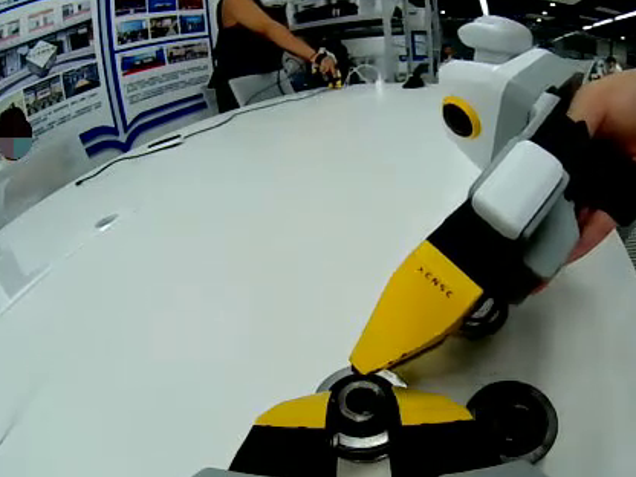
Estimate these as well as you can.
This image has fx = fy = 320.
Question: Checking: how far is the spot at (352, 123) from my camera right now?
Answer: 26.3 inches

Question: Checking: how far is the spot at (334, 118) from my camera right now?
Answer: 29.2 inches

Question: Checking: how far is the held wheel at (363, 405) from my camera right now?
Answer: 4.8 inches

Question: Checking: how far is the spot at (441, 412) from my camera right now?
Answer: 3.2 inches

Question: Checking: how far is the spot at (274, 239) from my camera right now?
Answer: 11.1 inches

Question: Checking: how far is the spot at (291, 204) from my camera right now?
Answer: 13.4 inches

